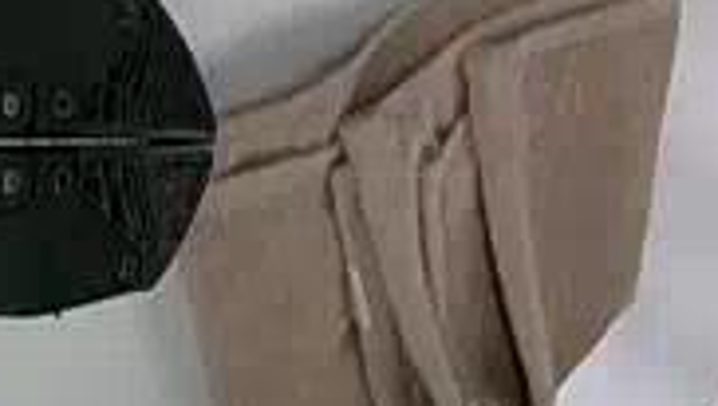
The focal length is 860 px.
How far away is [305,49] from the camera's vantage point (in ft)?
0.920

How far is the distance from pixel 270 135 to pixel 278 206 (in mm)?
27

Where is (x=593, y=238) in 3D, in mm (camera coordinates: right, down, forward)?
(110, 17, 390)

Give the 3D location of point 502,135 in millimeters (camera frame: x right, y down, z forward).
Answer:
(54, -25, 315)

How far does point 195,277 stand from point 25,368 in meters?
0.051

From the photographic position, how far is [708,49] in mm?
474

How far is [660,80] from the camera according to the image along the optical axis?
35.6 cm

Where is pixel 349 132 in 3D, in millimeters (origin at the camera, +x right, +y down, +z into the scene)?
(-2, -23, 275)

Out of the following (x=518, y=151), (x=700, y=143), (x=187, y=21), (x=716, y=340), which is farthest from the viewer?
(x=716, y=340)

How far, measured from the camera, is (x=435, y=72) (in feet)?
0.961

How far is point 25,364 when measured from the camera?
0.263 meters

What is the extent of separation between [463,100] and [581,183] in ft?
0.286

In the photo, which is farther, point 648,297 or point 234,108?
point 648,297

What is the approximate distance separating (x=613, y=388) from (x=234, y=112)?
1.450ft

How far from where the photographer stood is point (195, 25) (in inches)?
9.75

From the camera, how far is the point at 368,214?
295 mm

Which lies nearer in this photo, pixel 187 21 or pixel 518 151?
pixel 187 21

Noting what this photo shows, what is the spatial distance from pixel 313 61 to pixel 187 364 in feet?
0.372

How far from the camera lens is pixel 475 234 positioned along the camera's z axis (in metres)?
0.343

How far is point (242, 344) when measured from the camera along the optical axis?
11.85 inches

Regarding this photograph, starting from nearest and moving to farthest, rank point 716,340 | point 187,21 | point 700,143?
point 187,21
point 700,143
point 716,340

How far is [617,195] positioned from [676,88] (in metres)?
0.126
